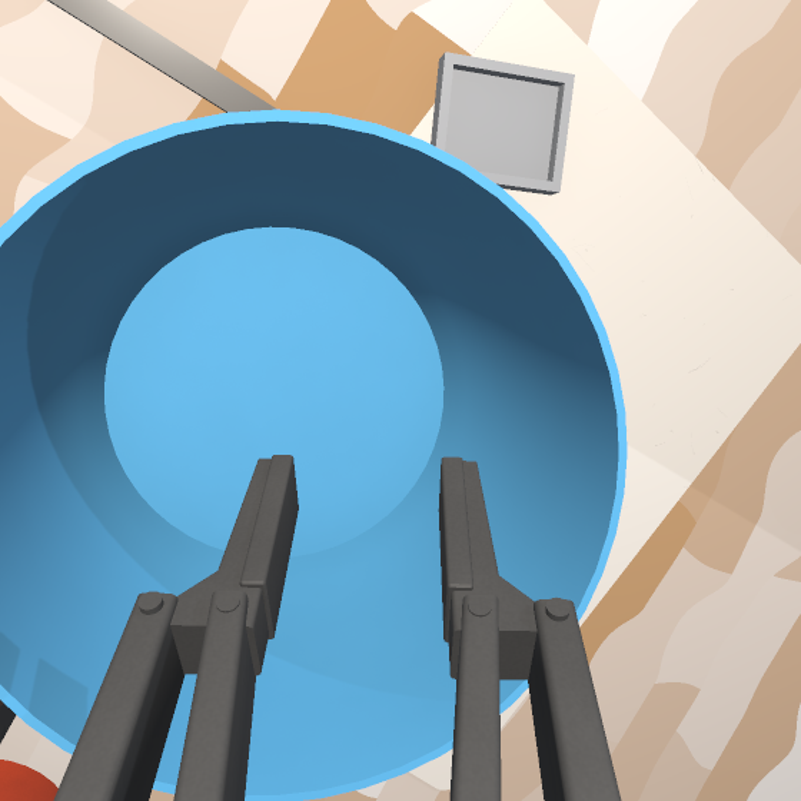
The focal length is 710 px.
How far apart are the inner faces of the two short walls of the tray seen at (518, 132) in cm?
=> approx. 6.2 cm
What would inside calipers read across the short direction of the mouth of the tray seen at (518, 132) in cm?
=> approx. 5.2 cm
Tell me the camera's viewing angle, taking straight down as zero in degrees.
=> approx. 15°
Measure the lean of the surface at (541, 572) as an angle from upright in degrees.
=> approx. 1°
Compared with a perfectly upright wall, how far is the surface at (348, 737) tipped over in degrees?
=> approx. 1°
